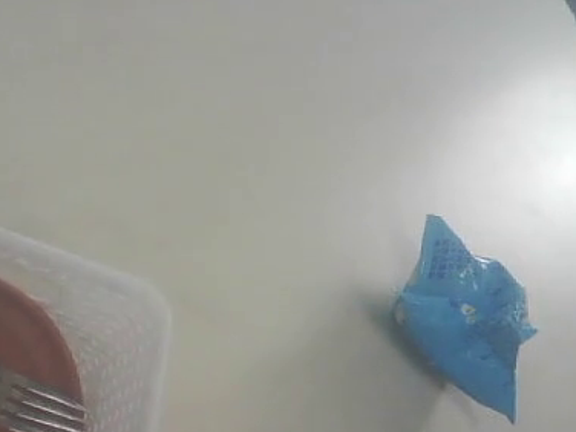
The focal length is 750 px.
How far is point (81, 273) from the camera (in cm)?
33.8
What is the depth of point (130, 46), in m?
0.512
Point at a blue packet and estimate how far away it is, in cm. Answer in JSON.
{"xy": [461, 310], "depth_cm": 49.5}
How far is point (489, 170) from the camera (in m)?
0.676
